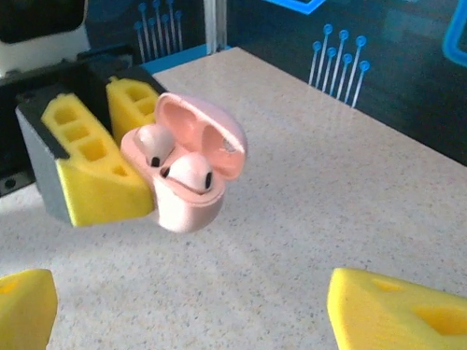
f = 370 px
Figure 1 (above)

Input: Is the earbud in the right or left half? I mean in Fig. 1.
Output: Left.
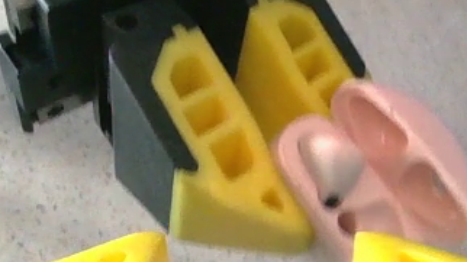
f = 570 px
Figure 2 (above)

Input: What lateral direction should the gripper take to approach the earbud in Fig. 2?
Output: Right.
